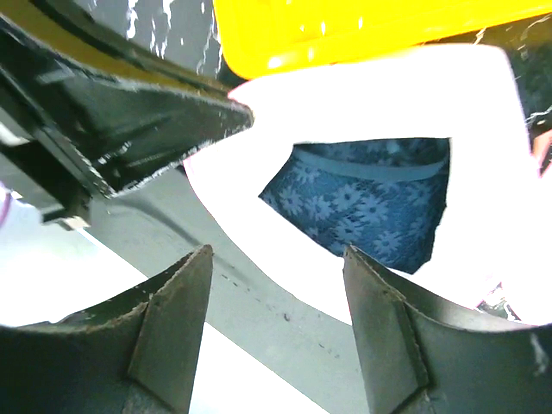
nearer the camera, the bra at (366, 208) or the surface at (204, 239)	bra at (366, 208)
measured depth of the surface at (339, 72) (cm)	14.9
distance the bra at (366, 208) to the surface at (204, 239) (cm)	17.0
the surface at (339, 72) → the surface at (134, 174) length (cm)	10.9
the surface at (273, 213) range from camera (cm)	18.5
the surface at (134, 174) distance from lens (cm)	16.6
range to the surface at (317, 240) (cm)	19.3
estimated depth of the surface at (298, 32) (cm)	23.2
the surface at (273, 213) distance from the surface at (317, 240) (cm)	3.0
